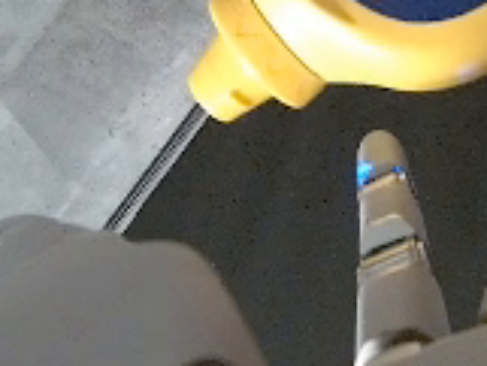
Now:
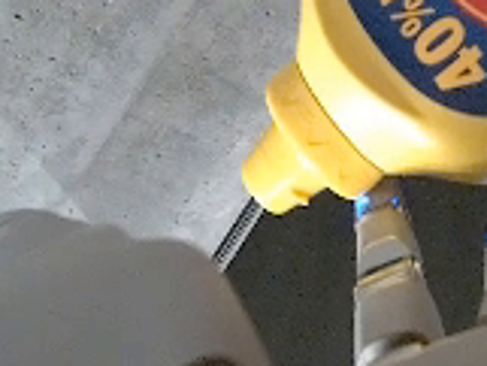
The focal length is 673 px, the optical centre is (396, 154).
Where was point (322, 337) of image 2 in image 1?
[252, 253]
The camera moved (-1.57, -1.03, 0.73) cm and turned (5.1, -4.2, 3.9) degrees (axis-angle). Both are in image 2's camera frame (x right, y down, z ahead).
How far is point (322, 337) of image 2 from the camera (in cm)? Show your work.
Same point in image 1: (252, 253)
Lens distortion: small, but non-square pixels can throw off triangulation
Depth ≈ 82.6 cm
